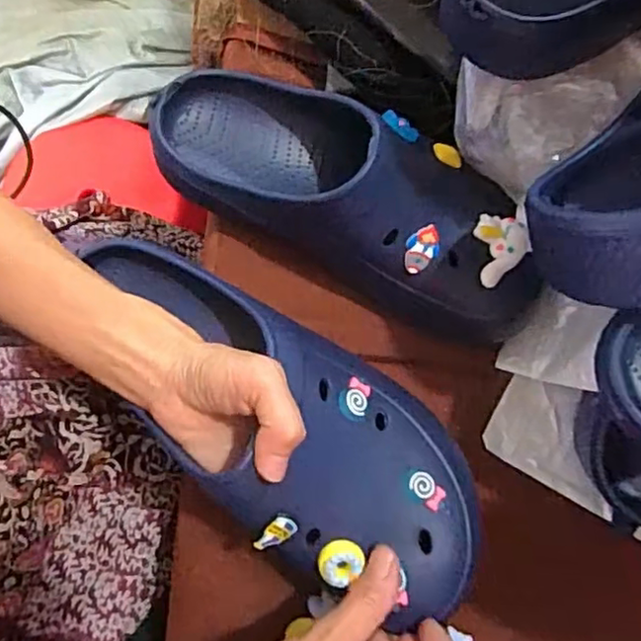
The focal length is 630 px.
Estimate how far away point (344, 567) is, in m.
0.33
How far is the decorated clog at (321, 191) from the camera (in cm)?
39.0
